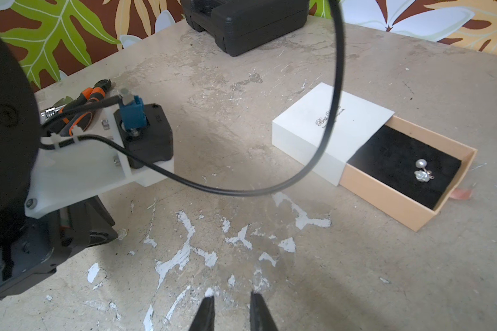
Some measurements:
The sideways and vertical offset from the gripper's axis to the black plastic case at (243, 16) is 0.8 inches to the right and 6.3 inches up.
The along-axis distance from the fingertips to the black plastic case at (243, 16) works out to 15.6 inches.
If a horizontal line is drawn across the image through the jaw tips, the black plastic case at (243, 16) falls above it.
